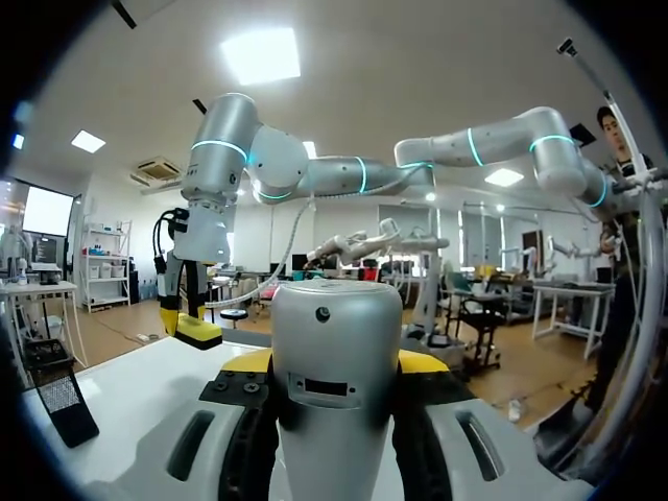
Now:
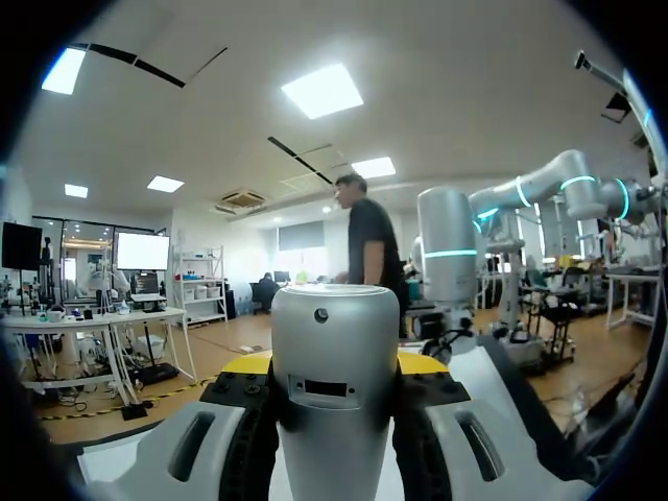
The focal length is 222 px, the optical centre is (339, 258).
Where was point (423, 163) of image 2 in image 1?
[348, 154]
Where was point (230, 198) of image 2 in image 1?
[145, 167]
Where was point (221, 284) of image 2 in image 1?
[126, 263]
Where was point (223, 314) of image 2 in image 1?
[127, 297]
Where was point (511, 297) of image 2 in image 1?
[430, 301]
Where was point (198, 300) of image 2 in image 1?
[102, 279]
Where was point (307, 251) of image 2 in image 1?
hidden
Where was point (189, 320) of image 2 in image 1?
[92, 302]
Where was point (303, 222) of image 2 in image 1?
hidden
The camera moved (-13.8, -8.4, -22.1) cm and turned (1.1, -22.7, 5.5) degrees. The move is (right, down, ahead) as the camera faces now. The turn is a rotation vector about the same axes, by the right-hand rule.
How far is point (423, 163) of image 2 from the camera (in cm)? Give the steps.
In image 1: (348, 154)
Lens distortion: too large to triangulate
Depth ~ 310.4 cm
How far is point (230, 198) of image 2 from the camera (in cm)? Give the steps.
In image 1: (145, 167)
Lens distortion: too large to triangulate
Depth ~ 397.1 cm
